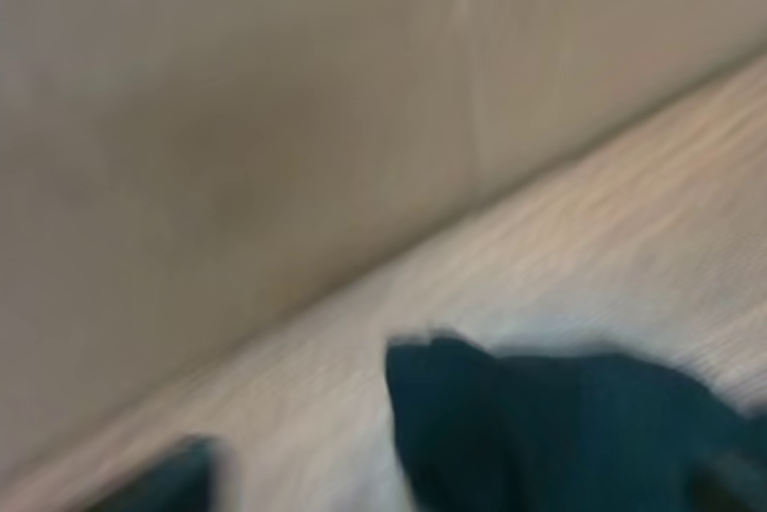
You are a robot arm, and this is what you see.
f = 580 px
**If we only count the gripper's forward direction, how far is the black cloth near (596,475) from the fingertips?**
Approximately 12.3 cm.

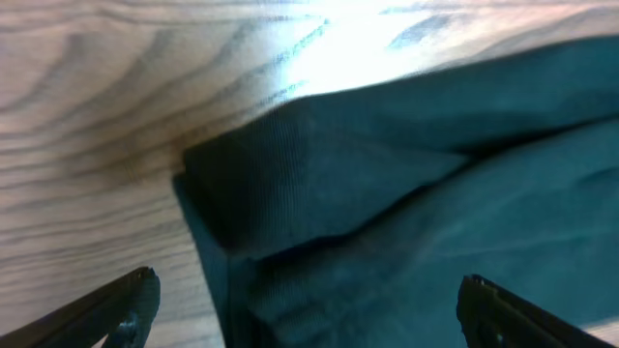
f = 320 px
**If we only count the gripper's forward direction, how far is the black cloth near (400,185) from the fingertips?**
Approximately 6.0 cm.

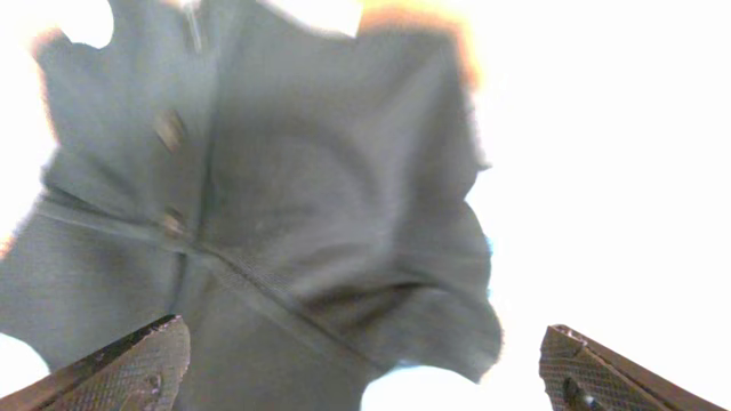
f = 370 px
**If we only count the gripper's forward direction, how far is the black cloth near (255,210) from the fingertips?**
Approximately 8.4 cm.

